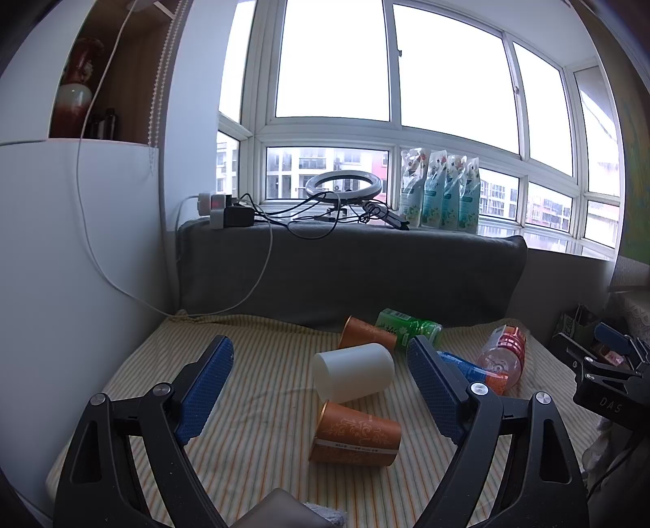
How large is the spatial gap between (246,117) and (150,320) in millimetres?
1053

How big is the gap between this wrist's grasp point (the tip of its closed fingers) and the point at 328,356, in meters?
0.183

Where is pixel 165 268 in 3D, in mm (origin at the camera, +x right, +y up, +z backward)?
(-376, 4, -526)

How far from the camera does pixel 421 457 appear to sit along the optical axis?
21.1cm

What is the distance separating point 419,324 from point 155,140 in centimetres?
66.0

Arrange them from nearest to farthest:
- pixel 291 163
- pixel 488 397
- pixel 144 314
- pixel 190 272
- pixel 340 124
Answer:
pixel 488 397 → pixel 144 314 → pixel 190 272 → pixel 340 124 → pixel 291 163

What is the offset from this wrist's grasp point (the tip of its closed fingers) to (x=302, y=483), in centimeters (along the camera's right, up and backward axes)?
(-1.8, -18.4, -5.6)

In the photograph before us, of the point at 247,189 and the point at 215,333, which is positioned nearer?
the point at 215,333

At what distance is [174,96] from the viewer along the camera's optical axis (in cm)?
41.9

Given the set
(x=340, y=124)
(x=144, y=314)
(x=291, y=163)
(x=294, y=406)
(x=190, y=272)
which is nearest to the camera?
(x=294, y=406)

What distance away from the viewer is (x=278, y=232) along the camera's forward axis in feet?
1.581

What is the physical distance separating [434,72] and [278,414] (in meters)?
1.636

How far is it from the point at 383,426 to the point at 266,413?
15.6 cm

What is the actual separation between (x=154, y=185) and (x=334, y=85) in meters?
1.060

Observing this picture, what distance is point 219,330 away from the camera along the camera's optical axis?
1.523 ft

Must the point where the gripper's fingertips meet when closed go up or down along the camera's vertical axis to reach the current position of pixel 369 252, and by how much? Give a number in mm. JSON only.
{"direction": "up", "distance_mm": 71}

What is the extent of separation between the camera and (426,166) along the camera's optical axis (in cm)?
58.6

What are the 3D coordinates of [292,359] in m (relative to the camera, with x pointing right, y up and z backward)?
(-0.047, -0.149, -0.399)

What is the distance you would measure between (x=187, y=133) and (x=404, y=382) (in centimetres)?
74.7

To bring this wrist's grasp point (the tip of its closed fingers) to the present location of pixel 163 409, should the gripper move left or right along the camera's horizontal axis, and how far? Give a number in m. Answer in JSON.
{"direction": "left", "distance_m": 0.051}

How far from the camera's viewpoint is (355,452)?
0.620 ft

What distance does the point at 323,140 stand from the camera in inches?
43.84

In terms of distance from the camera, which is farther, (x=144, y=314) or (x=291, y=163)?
(x=291, y=163)

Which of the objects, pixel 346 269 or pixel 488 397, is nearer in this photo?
pixel 488 397

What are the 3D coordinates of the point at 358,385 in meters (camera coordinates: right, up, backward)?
(0.047, -0.143, -0.285)

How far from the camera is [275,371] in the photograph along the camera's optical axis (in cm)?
36.8

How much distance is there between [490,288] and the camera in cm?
50.5
